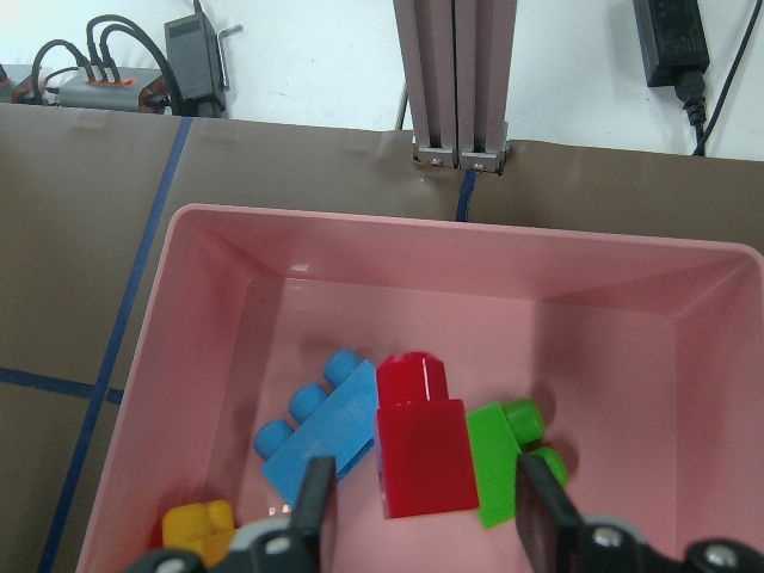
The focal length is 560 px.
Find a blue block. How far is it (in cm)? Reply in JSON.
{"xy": [338, 418], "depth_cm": 34.6}
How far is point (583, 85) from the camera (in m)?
0.507
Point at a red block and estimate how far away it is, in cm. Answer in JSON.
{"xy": [423, 441], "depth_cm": 18.3}
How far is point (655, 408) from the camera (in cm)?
35.4
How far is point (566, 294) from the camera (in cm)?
36.5
